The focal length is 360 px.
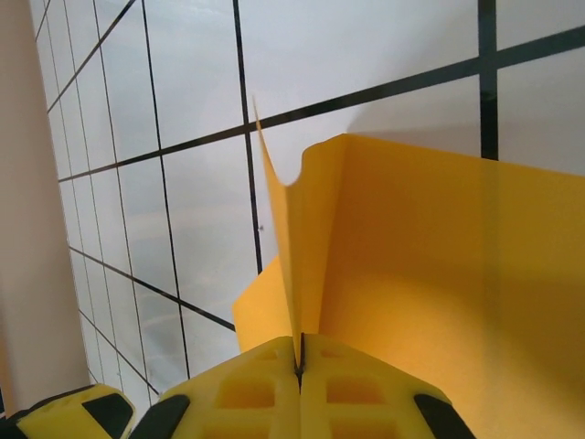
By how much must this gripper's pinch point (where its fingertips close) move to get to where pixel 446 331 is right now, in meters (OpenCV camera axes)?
(0.041, -0.004, 0.007)

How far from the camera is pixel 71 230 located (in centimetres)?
51.6

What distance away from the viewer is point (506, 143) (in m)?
0.083

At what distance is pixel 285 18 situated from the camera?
0.131m

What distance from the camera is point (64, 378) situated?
0.579m

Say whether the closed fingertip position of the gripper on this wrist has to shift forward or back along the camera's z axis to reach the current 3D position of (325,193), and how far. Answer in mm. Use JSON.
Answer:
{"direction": "forward", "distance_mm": 24}

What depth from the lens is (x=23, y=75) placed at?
53.4 cm

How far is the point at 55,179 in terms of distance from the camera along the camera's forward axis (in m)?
0.559

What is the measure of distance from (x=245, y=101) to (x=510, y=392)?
0.139m

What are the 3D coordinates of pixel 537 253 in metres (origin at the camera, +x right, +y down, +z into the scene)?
(0.055, 0.007, 0.081)

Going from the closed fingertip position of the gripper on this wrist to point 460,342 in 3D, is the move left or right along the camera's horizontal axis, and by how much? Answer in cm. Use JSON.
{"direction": "right", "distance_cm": 4.4}

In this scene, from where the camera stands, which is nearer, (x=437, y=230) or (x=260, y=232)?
(x=437, y=230)

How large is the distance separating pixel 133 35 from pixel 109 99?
0.255 feet

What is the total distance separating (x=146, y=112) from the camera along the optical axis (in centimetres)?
24.1

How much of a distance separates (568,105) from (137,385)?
40.5 centimetres

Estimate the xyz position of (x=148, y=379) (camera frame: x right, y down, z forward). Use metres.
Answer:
(-0.133, 0.144, 0.331)

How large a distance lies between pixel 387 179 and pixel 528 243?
0.040 m

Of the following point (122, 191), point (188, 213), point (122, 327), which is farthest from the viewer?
point (122, 327)

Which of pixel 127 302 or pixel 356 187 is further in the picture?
pixel 127 302

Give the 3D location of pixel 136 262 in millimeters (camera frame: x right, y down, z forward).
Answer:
(-131, 33, 304)

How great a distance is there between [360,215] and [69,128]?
1.442 ft

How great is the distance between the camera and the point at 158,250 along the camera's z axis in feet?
0.856

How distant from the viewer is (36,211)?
54.8 centimetres

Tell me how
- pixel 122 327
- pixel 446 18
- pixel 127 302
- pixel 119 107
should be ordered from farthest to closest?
pixel 122 327
pixel 127 302
pixel 119 107
pixel 446 18

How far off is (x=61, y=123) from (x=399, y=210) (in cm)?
49.9

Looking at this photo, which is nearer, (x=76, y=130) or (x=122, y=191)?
(x=122, y=191)

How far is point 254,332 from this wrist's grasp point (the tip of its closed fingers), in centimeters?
8.9
